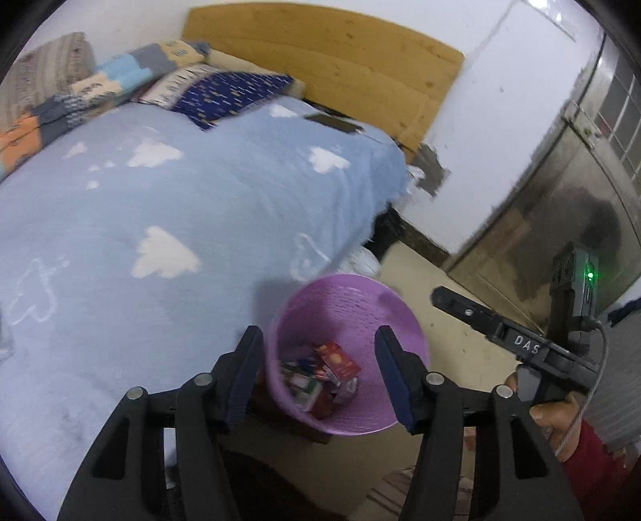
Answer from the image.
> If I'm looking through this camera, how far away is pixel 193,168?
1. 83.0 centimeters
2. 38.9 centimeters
2.
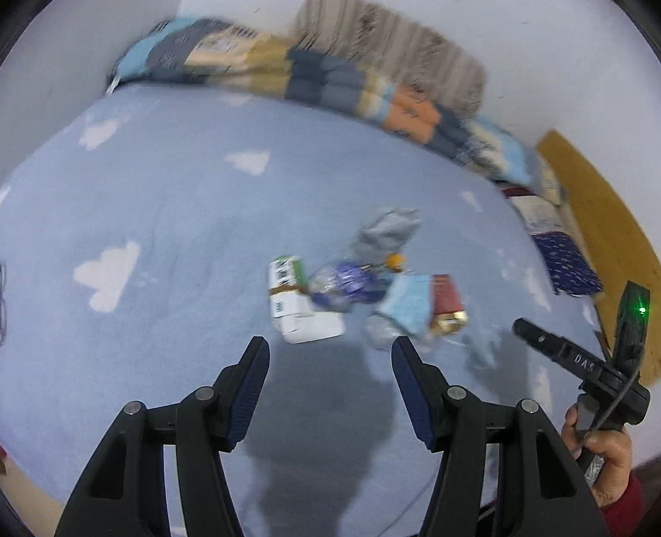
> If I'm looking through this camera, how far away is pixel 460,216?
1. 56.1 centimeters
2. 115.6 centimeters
1.
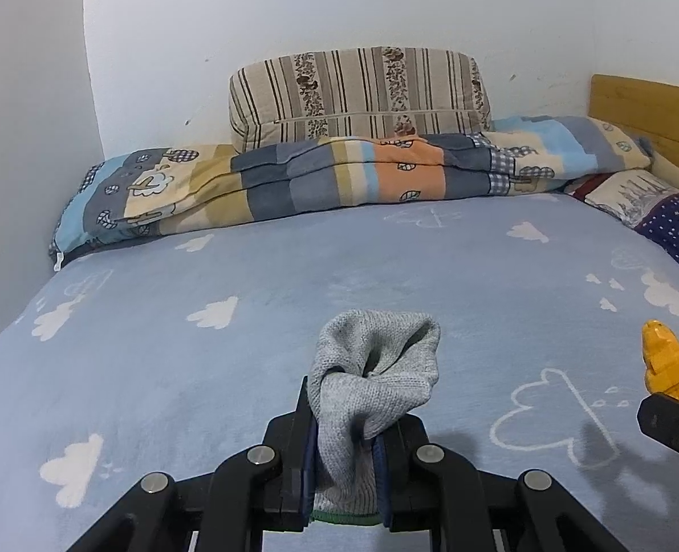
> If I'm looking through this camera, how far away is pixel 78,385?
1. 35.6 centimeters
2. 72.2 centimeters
1.
